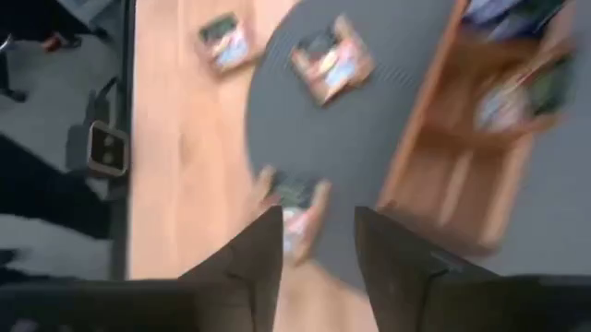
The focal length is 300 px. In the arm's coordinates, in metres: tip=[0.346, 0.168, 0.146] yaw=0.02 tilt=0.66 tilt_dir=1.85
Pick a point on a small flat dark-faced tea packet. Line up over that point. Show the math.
Small flat dark-faced tea packet: pixel (297, 205)
Spot straight below the gripper: (341, 238)
Offset right in the image ≈ -0.036 m
Offset up in the image ≈ 0.029 m
Image right, in the arm's axes = (cos(yaw), sin(yaw)) = (cos(0.02), sin(0.02)) = (1.000, 0.020)
Image up, in the arm's axes = (-sin(yaw), cos(yaw)) = (-0.020, 1.000)
Move = offset right × image right + offset up × image up = -0.036 × (1.000, 0.020) + 0.029 × (-0.020, 1.000) = (-0.037, 0.028) m
Goal = tip + move = (0.346, 0.168) + (-0.037, 0.028) = (0.309, 0.196) m
Length of the move = √((-0.037)² + 0.028²) = 0.046 m
Already lined up (within 0.02 m)? 0.046 ≥ 0.02, so no
